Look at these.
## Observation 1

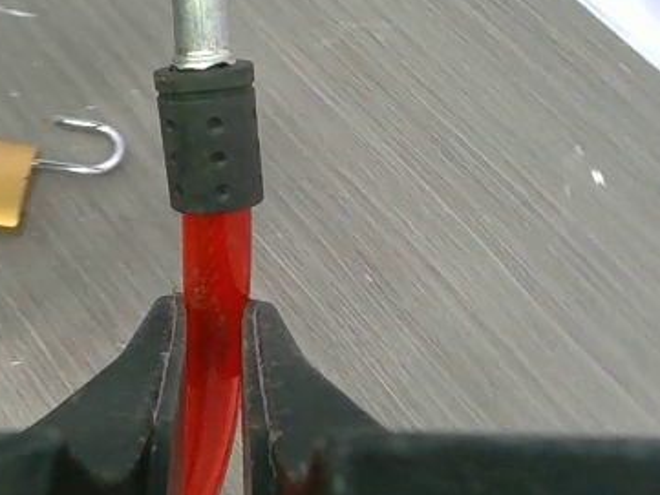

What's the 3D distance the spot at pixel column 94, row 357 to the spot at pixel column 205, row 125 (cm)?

22.7 cm

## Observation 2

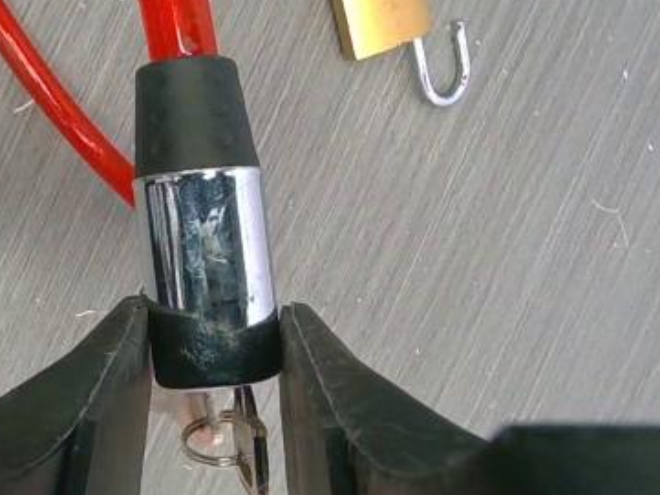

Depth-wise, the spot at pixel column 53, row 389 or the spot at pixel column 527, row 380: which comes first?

the spot at pixel column 53, row 389

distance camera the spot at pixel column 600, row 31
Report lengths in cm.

44.6 cm

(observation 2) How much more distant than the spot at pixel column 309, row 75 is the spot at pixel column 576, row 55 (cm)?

9.5 cm

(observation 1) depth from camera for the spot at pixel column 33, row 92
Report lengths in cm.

37.4 cm

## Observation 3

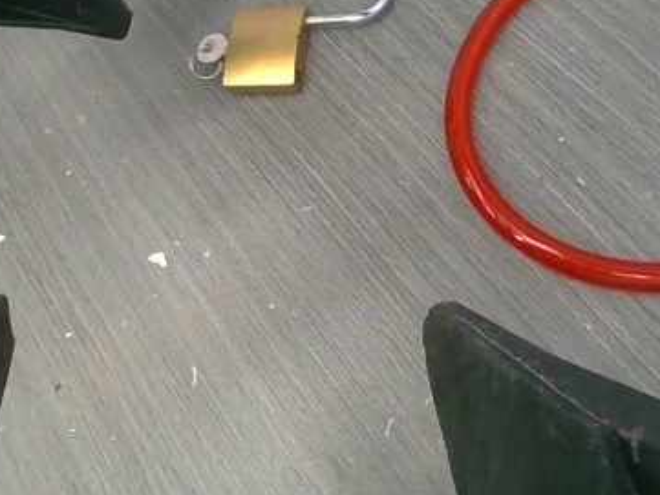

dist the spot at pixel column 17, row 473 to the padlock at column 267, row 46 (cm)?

25.5 cm

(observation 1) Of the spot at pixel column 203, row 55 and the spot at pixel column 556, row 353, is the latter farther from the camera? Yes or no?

yes

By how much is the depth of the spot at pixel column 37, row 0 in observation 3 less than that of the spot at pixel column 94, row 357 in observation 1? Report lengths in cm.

4.7 cm

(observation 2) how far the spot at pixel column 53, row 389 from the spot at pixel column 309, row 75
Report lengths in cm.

27.6 cm

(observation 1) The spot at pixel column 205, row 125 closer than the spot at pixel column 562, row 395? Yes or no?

yes

